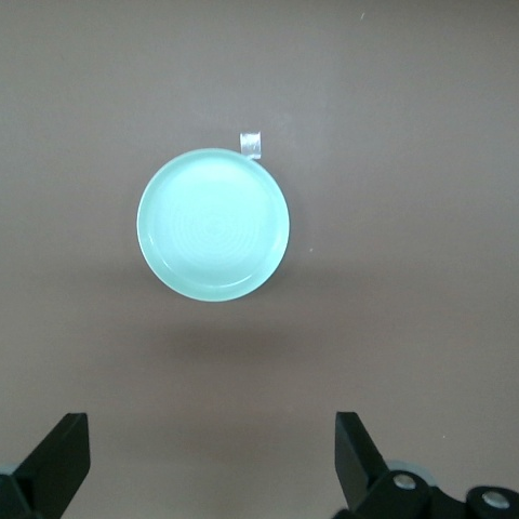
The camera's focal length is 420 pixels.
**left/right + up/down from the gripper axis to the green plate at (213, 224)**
22 millimeters left / 80 millimeters up

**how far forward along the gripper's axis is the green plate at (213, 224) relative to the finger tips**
368 millimeters

